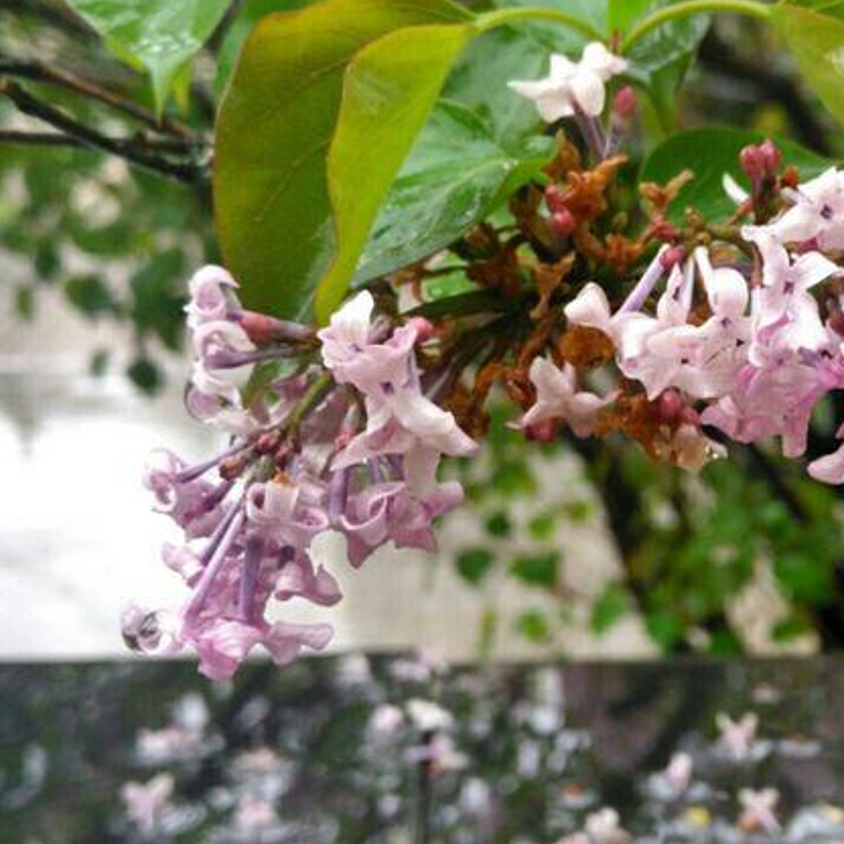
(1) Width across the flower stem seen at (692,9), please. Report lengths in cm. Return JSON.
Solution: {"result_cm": 0.2}
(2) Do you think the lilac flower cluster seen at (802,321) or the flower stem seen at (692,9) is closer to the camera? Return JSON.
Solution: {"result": "lilac flower cluster"}
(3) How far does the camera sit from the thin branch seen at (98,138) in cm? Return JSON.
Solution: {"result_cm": 38.1}
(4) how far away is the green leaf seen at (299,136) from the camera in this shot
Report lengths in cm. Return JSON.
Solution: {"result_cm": 29.4}
